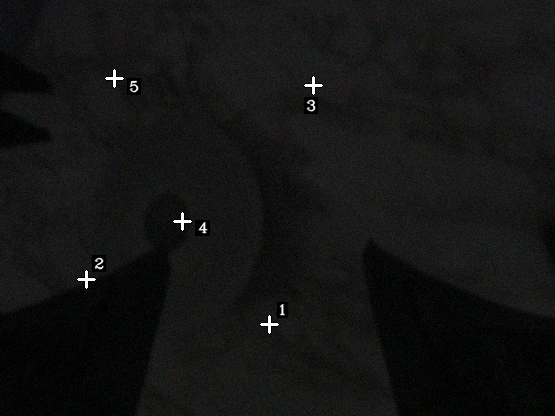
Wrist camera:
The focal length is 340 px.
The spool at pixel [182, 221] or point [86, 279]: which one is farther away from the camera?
point [86, 279]

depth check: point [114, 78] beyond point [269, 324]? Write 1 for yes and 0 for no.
1

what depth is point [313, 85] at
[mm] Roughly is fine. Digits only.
344

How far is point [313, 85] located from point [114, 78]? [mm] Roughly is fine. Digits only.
281

